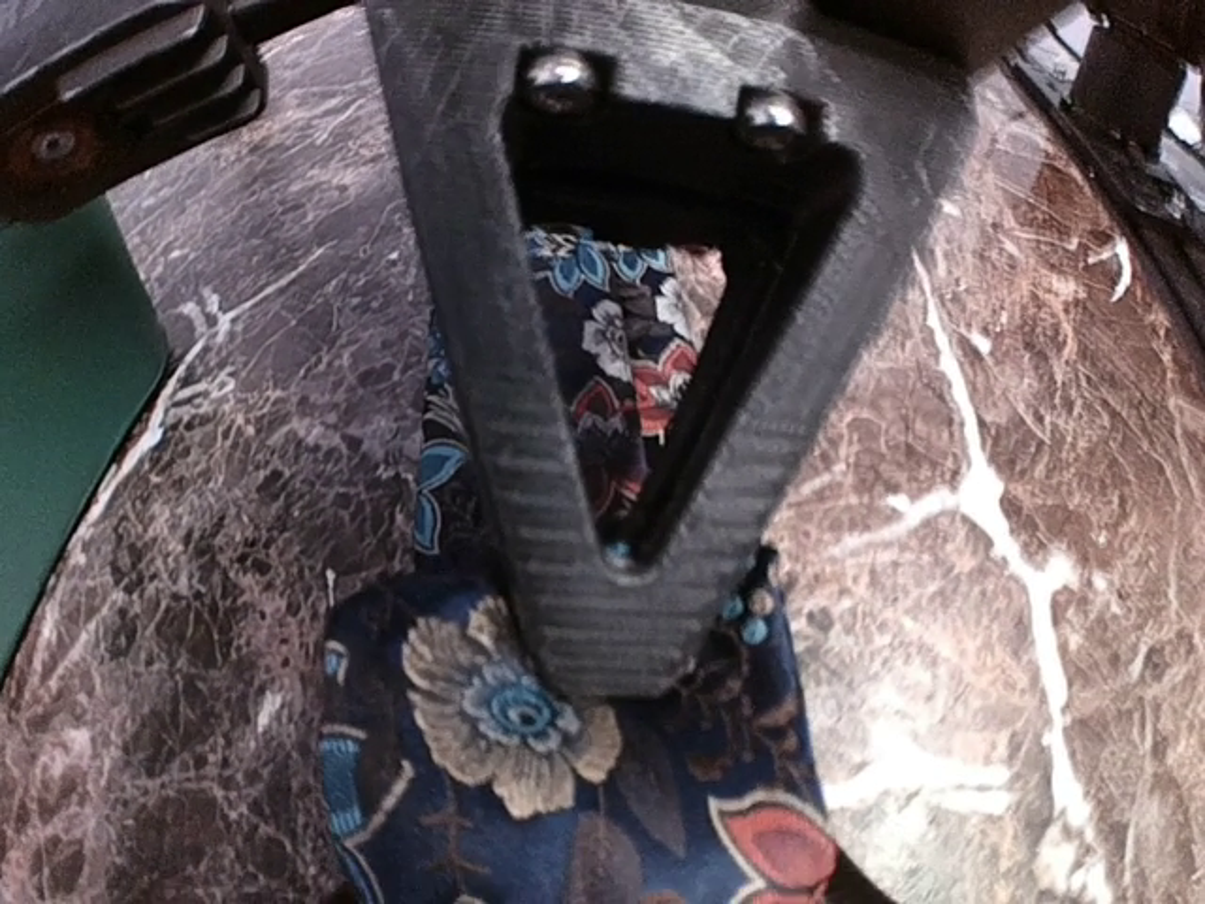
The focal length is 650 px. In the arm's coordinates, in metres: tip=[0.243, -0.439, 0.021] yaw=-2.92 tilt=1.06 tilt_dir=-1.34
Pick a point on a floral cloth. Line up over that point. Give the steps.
Floral cloth: pixel (475, 786)
Where the gripper would land: (602, 797)
Offset right in the picture: about -0.013 m
Offset up in the picture: about -0.003 m
Picture right, in the arm's axes = (cos(yaw), sin(yaw)) = (cos(-2.92), sin(-2.92)) = (-0.976, -0.220)
Picture up, in the arm's axes = (-sin(yaw), cos(yaw)) = (0.220, -0.976)
Move = offset right * picture right + offset up * picture up = -0.013 * (-0.976, -0.220) + (-0.003) * (0.220, -0.976) = (0.012, 0.006) m
Target = tip + move = (0.243, -0.439) + (0.012, 0.006) = (0.255, -0.433) m
Length of the move = sqrt(0.012^2 + 0.006^2) = 0.013 m
Lined up before moving (within 0.02 m)? 0.013 < 0.02, so yes
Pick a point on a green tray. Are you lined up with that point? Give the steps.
Green tray: pixel (81, 338)
Where the gripper would land: (602, 797)
Offset right in the picture: about -0.126 m
Offset up in the picture: about 0.086 m
Picture right, in the arm's axes = (cos(yaw), sin(yaw)) = (cos(-2.92), sin(-2.92)) = (-0.976, -0.220)
Picture up, in the arm's axes = (-sin(yaw), cos(yaw)) = (0.220, -0.976)
Move = offset right * picture right + offset up * picture up = -0.126 * (-0.976, -0.220) + 0.086 * (0.220, -0.976) = (0.142, -0.056) m
Target = tip + move = (0.243, -0.439) + (0.142, -0.056) = (0.385, -0.495) m
Length of the move = sqrt(0.142^2 + (-0.056)^2) = 0.153 m
Lined up (within 0.02 m)? 0.153 >= 0.02, so no
